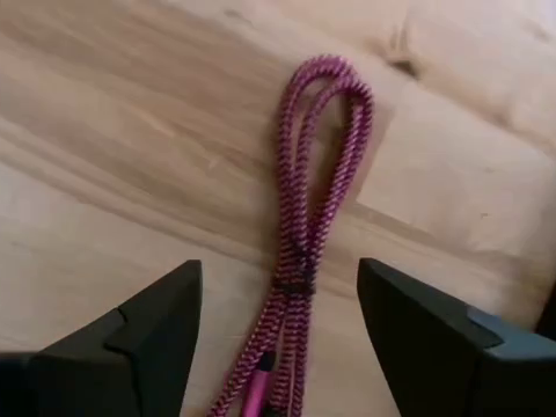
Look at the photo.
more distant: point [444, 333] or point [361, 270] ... point [361, 270]
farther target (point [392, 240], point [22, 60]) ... point [392, 240]
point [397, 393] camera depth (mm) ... 87
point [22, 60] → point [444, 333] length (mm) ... 131
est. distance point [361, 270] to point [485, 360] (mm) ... 48
